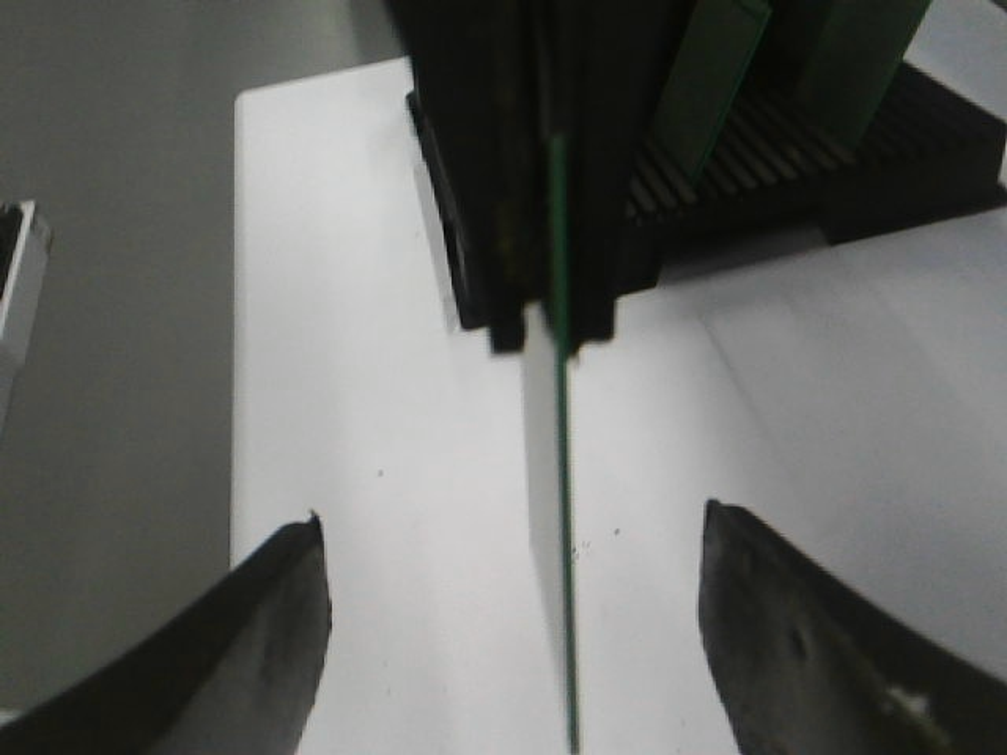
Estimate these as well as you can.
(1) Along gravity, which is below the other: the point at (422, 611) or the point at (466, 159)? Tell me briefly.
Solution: It's the point at (422, 611).
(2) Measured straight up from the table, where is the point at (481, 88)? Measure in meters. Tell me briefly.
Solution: Its height is 0.209 meters.
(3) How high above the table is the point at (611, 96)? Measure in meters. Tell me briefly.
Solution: Its height is 0.206 meters.
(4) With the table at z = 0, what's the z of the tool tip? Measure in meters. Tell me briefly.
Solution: The tips are 0.149 meters up.
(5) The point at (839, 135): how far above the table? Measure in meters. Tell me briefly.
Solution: It's 0.038 meters up.
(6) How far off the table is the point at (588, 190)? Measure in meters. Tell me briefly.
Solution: It's 0.196 meters up.
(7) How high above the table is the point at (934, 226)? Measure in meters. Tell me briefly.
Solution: It's 0.000 meters up.
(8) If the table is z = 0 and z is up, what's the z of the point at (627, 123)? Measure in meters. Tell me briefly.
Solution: It's 0.203 meters up.
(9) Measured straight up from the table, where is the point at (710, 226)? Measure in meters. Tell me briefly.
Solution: It's 0.025 meters up.
